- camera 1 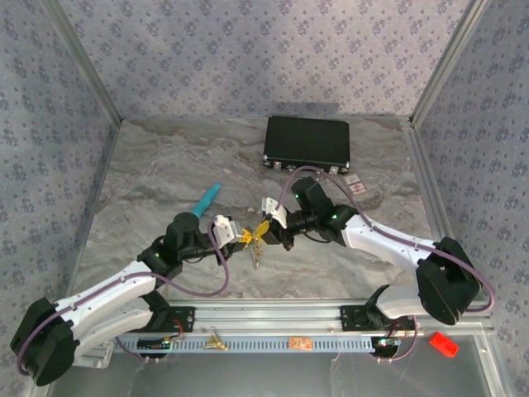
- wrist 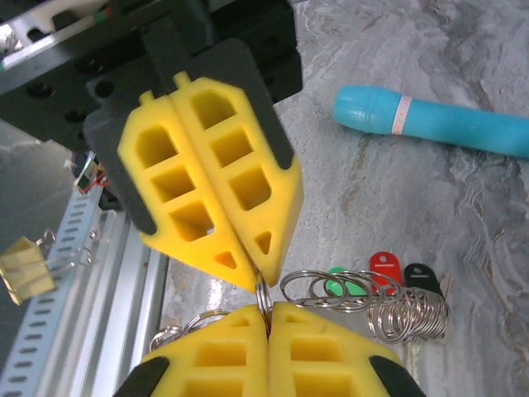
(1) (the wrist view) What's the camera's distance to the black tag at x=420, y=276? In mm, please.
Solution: 234 millimeters
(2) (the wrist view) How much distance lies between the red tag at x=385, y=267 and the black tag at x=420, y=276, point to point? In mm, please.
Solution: 25 millimeters
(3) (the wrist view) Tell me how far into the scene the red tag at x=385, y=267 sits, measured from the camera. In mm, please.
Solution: 245 millimeters
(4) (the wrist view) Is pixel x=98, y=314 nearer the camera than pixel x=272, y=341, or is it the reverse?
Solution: pixel x=272, y=341
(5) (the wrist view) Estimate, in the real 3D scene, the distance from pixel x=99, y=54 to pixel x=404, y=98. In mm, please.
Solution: 277 millimeters
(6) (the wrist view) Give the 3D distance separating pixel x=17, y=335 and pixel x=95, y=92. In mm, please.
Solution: 305 millimeters
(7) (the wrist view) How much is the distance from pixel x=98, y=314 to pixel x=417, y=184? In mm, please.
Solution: 308 millimeters
